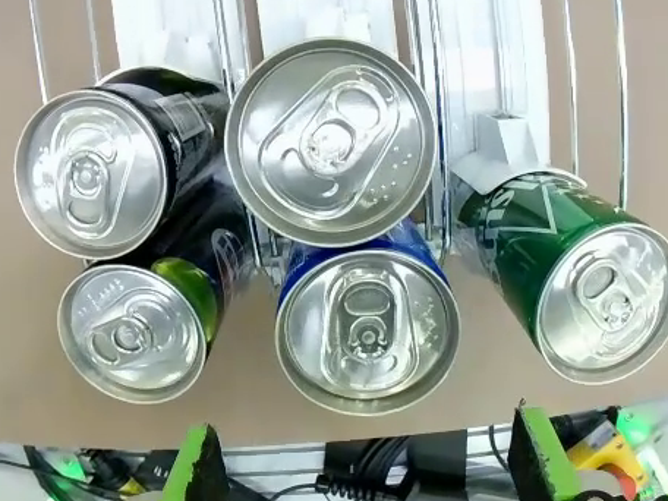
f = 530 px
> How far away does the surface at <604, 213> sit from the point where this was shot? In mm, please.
Roughly 144 millimeters.
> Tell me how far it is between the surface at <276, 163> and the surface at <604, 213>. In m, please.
Roughly 0.096 meters.
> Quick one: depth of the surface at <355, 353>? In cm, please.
Roughly 14.5 centimeters.
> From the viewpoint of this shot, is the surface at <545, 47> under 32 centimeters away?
Yes.
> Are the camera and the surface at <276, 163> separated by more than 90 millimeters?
Yes.
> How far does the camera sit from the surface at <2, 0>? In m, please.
Roughly 0.235 meters.
